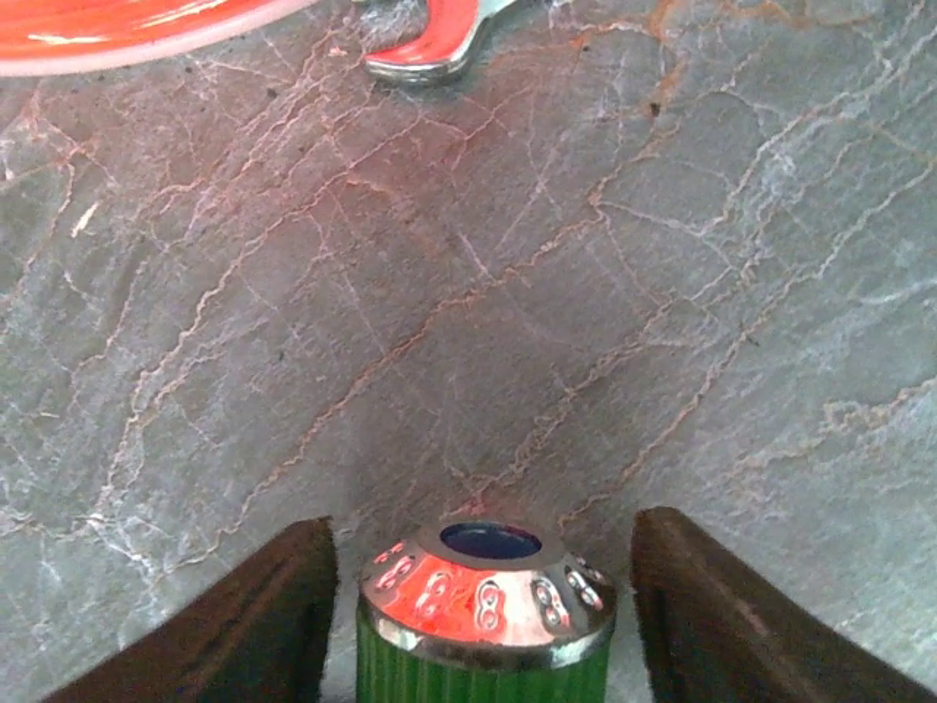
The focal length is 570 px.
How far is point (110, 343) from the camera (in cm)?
11.7
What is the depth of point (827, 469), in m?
0.101
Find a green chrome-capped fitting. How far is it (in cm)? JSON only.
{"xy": [479, 611], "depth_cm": 7.4}
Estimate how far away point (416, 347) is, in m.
0.111
